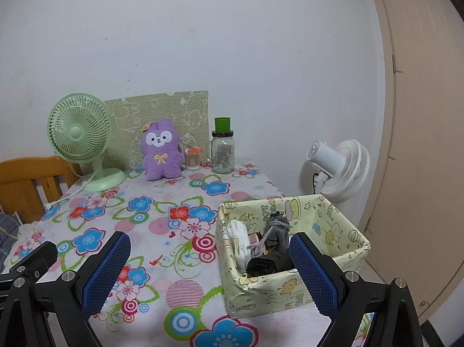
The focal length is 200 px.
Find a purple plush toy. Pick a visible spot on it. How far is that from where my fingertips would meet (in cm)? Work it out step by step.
Where the fingertips would meet: pixel (211, 232), depth ≈ 12.9 cm
Purple plush toy: pixel (161, 150), depth ≈ 64.1 cm
Forward = object depth - fingertip depth = 64.1 - 12.9 = 51.2 cm
Right of the fingertips ≈ -16.1 cm
Down from the fingertips ≈ -12.7 cm
Straight-line distance = sqrt(forward^2 + right^2 + down^2) = sqrt(51.2^2 + (-16.1)^2 + (-12.7)^2) = 55.2 cm
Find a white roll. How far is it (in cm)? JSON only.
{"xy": [240, 243], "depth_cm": 23.3}
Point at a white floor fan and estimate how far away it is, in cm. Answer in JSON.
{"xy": [340, 169], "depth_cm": 68.8}
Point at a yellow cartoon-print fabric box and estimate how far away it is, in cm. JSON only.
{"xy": [334, 231], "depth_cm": 27.0}
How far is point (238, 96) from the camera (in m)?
0.722
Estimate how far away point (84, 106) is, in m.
0.458
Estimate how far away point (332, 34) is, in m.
0.630
